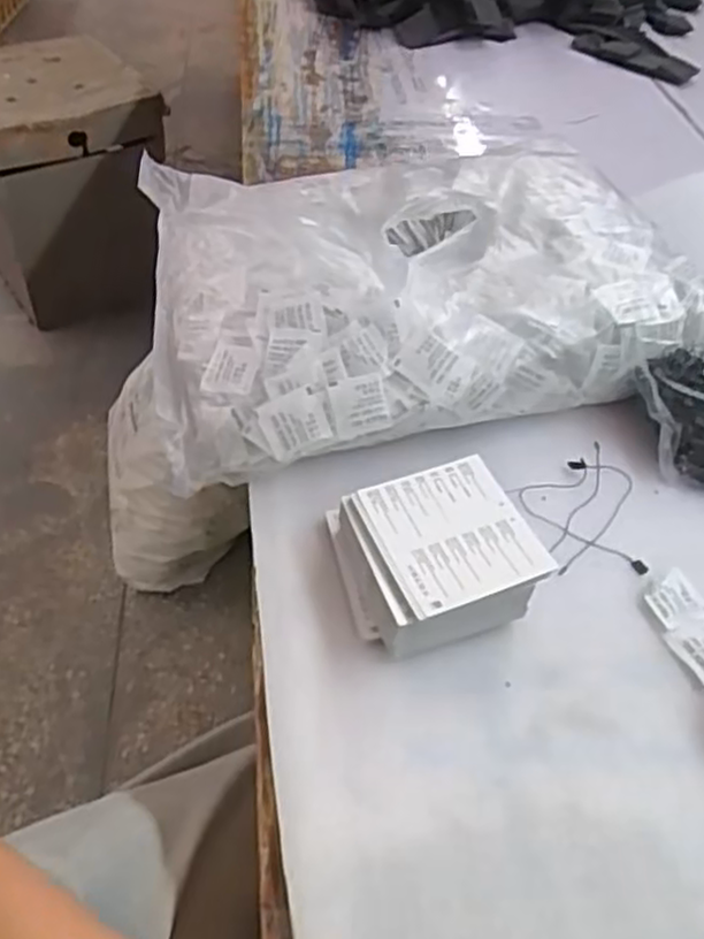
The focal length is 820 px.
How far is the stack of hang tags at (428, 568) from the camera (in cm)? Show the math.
Endpoints: (353, 621), (554, 558)
Real span ≈ 13.5 cm
Apparent span = √((554 - 353)² + (621 - 558)²) = 211 px
Depth = focal length × real span / apparent span = 820 × 13.5 / 211 = 52.5 cm
